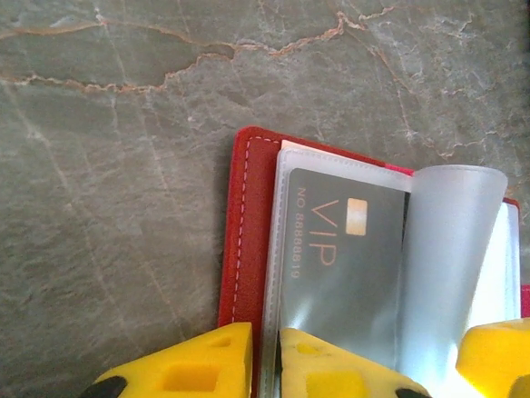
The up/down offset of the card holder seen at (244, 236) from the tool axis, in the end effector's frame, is 1.0 inches up.
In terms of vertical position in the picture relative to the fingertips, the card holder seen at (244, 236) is further up.
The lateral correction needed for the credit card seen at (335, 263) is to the right.
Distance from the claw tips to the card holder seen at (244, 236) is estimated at 1.2 inches.
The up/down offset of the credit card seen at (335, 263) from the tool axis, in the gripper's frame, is 0.5 inches up.
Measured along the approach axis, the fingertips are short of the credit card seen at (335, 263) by 0.8 inches.
